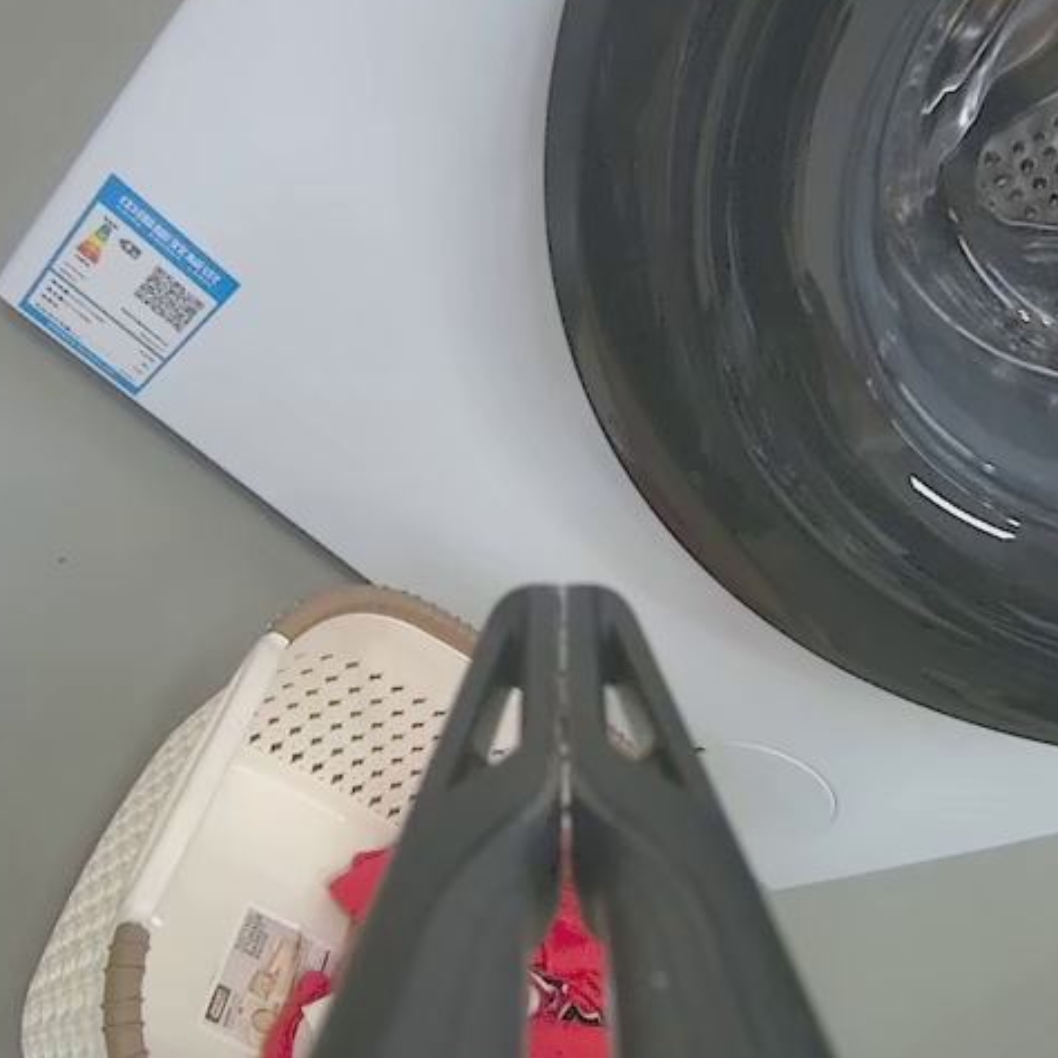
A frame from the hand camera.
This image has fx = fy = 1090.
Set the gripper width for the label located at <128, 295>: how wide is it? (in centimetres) 6.8 cm
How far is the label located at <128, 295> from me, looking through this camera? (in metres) 0.499 m
